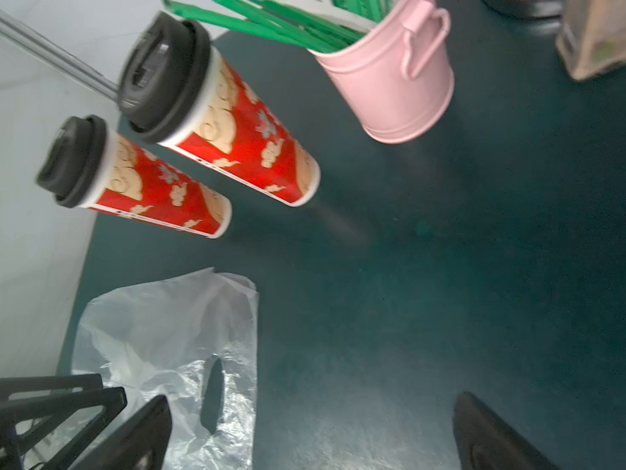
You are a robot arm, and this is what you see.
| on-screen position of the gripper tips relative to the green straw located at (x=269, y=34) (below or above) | Below |
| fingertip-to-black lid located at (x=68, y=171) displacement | Left 21 centimeters / up 3 centimeters / forward 19 centimeters |
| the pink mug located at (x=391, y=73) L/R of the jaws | Right |
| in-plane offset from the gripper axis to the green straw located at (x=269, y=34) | Left 3 centimeters / up 12 centimeters |
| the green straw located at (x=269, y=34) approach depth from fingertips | 18 centimeters |
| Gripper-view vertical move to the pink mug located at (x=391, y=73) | Up |
